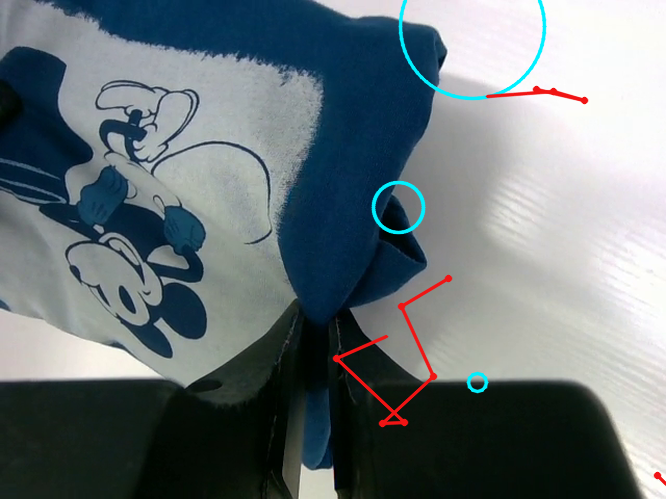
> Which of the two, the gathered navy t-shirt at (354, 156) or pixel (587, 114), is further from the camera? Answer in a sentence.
From the camera's viewpoint, the farther of the gathered navy t-shirt at (354, 156) and pixel (587, 114) is pixel (587, 114).
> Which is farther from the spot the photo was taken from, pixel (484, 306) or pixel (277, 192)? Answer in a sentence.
From the camera's viewpoint, the farther of pixel (484, 306) and pixel (277, 192) is pixel (484, 306).
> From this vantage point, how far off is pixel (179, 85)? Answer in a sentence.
Along the camera's viewing axis, pixel (179, 85) is 15.2 cm out.
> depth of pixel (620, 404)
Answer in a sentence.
The photo places pixel (620, 404) at a depth of 20.4 cm.
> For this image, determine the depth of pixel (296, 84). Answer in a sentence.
Looking through the camera, pixel (296, 84) is about 13.7 cm away.
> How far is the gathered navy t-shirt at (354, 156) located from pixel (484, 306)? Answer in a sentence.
Between the gathered navy t-shirt at (354, 156) and pixel (484, 306), the distance is 14.4 cm.
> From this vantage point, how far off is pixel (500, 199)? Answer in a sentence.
From the viewpoint of this photo, pixel (500, 199) is 22.4 cm away.
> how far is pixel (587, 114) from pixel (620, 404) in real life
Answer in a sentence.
In the real scene, pixel (620, 404) and pixel (587, 114) are separated by 14.6 cm, point to point.
